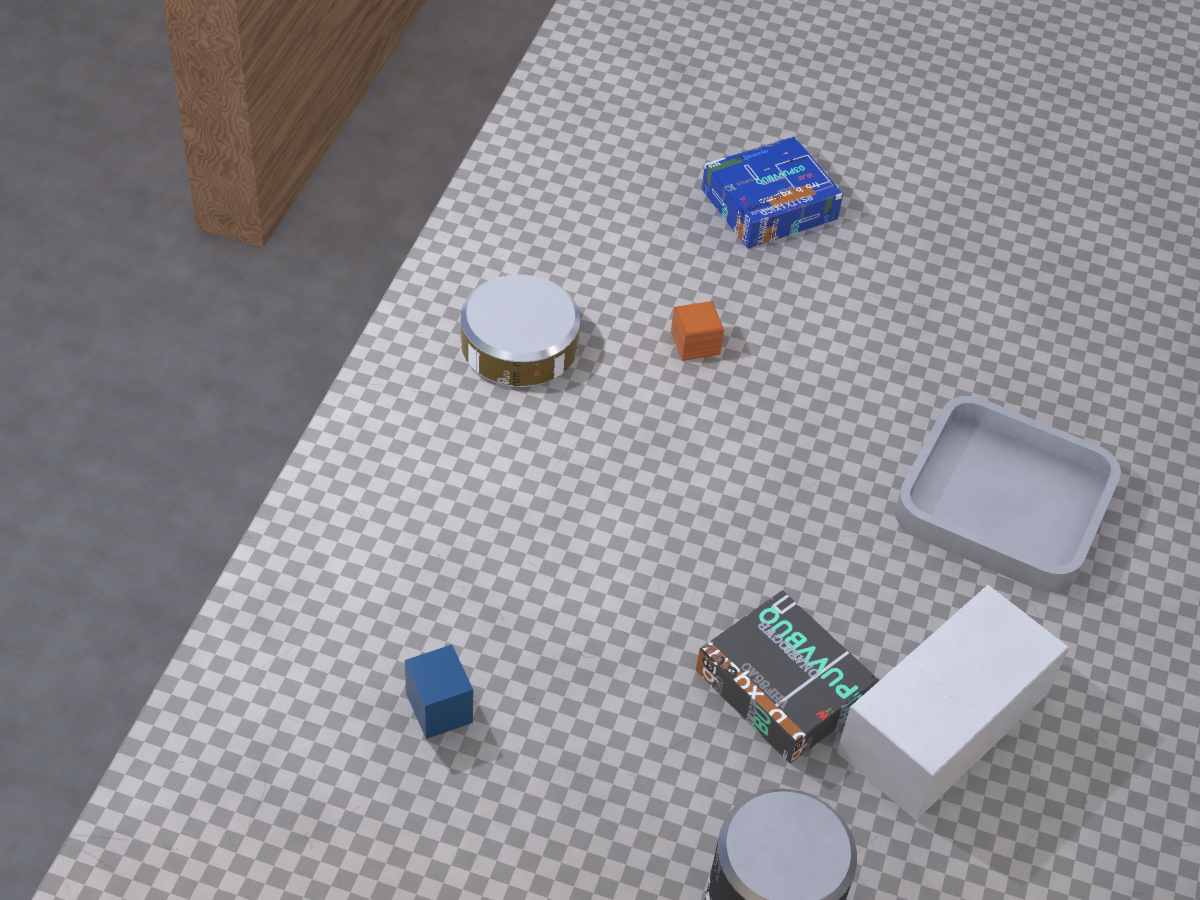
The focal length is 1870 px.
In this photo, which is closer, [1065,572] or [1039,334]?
[1065,572]

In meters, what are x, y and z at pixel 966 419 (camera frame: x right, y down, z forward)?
(0.261, -0.022, 1.327)

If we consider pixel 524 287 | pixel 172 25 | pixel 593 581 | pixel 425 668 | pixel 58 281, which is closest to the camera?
pixel 425 668

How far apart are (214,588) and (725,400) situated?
0.382 meters

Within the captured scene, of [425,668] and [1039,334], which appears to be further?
[1039,334]

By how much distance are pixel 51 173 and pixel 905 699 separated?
1.732 meters

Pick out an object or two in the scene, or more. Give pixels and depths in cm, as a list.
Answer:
- block (439, 691): 111.7 cm
- cube (697, 330): 133.1 cm

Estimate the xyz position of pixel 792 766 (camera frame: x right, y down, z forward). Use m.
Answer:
(0.118, 0.194, 1.142)

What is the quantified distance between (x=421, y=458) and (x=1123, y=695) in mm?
488

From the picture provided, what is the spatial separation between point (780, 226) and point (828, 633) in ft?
1.254

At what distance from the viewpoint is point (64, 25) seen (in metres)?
2.688

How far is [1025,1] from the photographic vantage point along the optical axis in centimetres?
165.0

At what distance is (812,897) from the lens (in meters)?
0.967

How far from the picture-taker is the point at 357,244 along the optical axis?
8.000ft

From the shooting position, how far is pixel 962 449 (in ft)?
4.295

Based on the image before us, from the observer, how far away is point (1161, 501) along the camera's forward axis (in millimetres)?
1293

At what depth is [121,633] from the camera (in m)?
2.036

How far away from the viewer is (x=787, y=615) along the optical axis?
1181mm
